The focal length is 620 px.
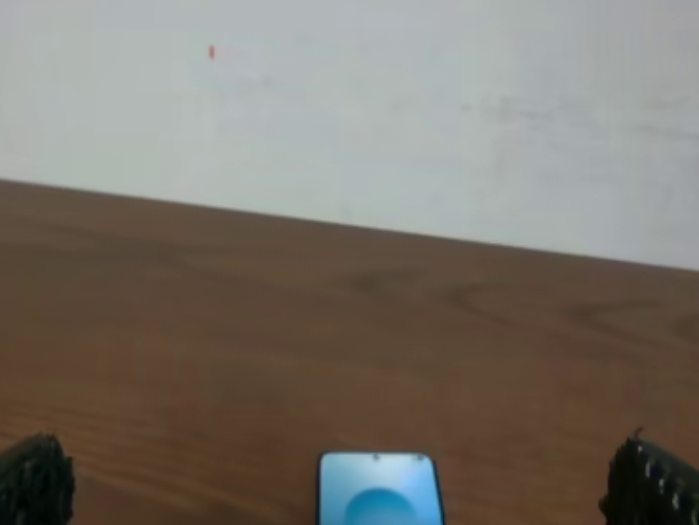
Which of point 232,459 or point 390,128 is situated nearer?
point 232,459

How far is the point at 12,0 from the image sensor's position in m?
0.57

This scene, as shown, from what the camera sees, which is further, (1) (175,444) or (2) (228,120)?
(2) (228,120)

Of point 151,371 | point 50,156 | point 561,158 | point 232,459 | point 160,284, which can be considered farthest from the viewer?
point 50,156

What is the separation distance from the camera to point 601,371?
0.50 meters

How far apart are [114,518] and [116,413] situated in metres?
0.08

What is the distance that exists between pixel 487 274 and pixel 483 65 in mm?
195

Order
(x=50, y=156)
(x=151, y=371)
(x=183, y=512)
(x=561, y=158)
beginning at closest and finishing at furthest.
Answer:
(x=183, y=512) < (x=151, y=371) < (x=561, y=158) < (x=50, y=156)

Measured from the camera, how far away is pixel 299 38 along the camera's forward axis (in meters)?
0.56

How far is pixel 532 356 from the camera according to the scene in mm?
506

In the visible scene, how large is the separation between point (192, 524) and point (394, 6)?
1.429 feet

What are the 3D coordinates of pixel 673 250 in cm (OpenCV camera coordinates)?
(33.2, -1.3, 63.3)

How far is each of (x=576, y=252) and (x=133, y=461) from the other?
47.2 cm

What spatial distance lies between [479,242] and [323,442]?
314 mm

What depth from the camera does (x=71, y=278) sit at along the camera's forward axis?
542 millimetres

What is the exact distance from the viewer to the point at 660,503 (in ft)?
0.27

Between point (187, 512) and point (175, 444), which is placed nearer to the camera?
point (187, 512)

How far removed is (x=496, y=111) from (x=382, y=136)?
110mm

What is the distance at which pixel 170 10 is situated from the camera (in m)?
0.56

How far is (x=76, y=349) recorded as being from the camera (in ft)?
1.54

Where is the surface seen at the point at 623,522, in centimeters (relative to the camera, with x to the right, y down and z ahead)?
(4.1, 3.8, 9.2)

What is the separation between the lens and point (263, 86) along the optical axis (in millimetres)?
590

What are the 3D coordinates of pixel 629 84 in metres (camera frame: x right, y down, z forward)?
(0.250, -0.159, 0.548)
